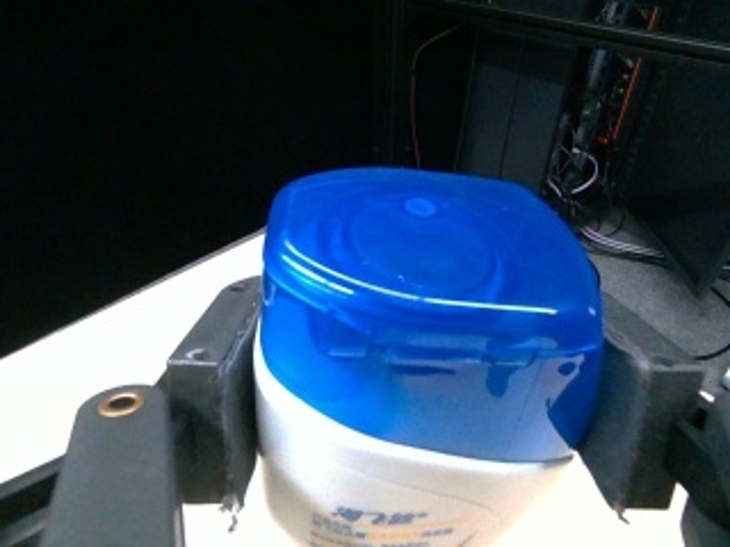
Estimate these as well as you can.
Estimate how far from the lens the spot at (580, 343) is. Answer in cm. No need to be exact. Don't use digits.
Seven centimetres
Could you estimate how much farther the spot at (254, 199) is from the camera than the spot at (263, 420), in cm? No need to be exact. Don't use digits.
One hundred eight centimetres
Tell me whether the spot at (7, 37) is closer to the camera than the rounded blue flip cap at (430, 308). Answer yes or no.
No
